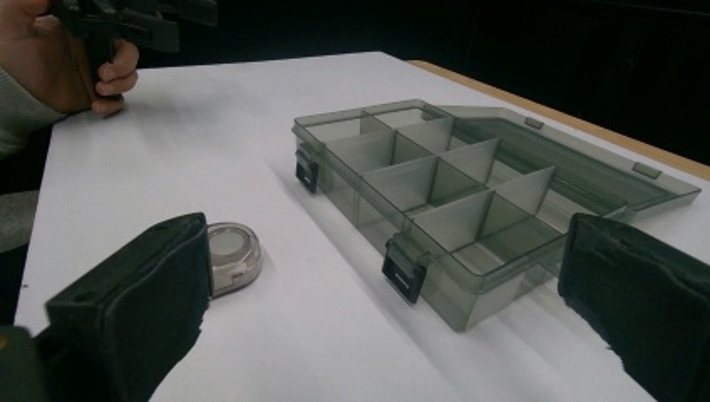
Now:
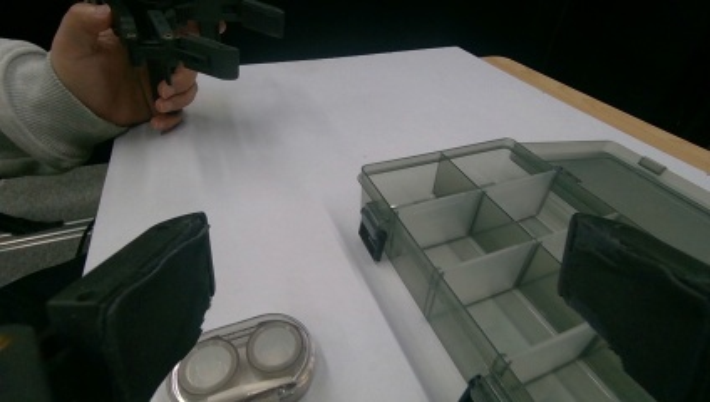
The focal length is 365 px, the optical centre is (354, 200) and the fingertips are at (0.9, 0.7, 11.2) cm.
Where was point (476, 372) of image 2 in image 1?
[390, 237]
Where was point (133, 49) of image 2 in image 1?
[75, 20]
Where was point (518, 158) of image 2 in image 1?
[428, 115]
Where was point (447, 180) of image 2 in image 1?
[369, 128]
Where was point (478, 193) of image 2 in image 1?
[391, 131]
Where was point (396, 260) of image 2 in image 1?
[329, 192]
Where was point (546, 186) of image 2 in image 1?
[449, 132]
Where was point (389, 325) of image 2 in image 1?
[324, 234]
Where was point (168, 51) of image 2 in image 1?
[110, 23]
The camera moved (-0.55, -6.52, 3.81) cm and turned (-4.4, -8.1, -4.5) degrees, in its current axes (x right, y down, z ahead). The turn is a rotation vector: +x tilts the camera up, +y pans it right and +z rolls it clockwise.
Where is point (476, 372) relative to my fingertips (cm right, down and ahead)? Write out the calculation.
Same point in image 1: (390, 237)
Lens distortion: small
Corrected for the turn = (390, 237) rotated by (4.4, 8.1, 4.5) degrees = (441, 214)
Parallax in y = 214 − 372 = -158 px
Pixels from centre = 214 − 200 = 14 px
Depth = (focal length × move down − pixels from centre × move ahead) ÷ parallax = (365 × (-6.52) − 14 × 3.81) ÷ (-158) = (-2379.8 − 53.34) ÷ (-158) = -2433.14 ÷ (-158) = 15.4 cm
Right of the camera = (x − centre x) × depth ÷ focal length = (476 − 354) × 15.4 ÷ 365 = 5.1 cm
Down from the camera = (y − centre y) × depth ÷ focal length = (372 − 200) × 15.4 ÷ 365 = 7.3 cm
Offset = (right, down, depth) − fingertips = (5.1, 7.3, 15.4) − (0.9, 0.7, 11.2) = (4.2, 6.6, 4.2) cm
If I closed now, would that point be between the fingertips? no
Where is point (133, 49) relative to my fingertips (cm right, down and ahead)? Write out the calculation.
Same point in image 1: (75, 20)
Lens distortion: small
Corrected for the turn = (75, 20) rotated by (4.4, 8.1, 4.5) degrees = (154, -17)
Parallax in y = -17 − 49 = -66 px
Pixels from centre = -17 − 200 = -217 px
Depth = (focal length × move down − pixels from centre × move ahead) ÷ parallax = (365 × (-6.52) − (-217) × 3.81) ÷ (-66) = (-2379.8 − (-826.77)) ÷ (-66) = -1553.03 ÷ (-66) = 23.5 cm
Right of the camera ≈ -14.4 cm
Down from the camera ≈ -9.8 cm
Offset = (right, down, depth) − fingertips = (-14.4, -9.8, 23.5) − (0.9, 0.7, 11.2) = (-15.3, -10.5, 12.3) cm
If I closed now, would that point be between the fingertips? no
